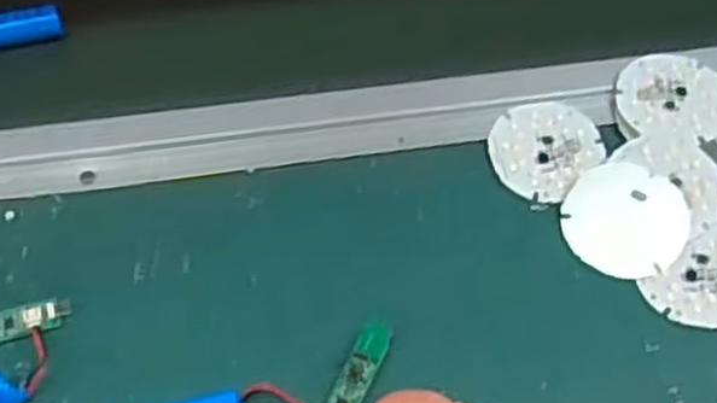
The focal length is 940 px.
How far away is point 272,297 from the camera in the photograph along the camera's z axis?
0.454 m

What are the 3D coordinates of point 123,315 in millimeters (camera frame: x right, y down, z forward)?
(-112, 54, 445)

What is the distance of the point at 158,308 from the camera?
449mm

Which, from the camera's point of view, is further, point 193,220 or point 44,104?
point 44,104

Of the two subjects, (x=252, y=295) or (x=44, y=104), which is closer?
(x=252, y=295)

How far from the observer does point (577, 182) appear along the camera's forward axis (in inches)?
19.22

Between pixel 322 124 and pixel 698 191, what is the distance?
0.654 feet

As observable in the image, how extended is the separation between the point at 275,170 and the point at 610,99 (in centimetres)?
18.8

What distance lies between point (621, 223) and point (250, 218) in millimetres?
187

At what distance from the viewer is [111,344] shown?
17.23 inches

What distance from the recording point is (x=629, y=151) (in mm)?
495

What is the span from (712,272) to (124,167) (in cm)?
30.2

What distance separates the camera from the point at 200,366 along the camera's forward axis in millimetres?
434

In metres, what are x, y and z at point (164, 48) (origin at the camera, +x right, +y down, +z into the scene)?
(-0.121, -0.095, 0.583)

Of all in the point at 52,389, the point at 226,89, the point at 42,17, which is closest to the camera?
the point at 52,389

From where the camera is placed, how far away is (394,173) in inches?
19.36

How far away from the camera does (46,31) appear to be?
0.530m

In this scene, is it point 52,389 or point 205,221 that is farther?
point 205,221

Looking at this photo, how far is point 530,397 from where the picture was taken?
16.73 inches

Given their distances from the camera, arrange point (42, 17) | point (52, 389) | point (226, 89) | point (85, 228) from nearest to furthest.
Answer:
point (52, 389) < point (85, 228) < point (42, 17) < point (226, 89)

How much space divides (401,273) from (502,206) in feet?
0.217

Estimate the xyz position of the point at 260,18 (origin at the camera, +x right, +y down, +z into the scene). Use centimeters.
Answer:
(-6.3, -11.8, 60.4)

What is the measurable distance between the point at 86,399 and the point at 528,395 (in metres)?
0.201
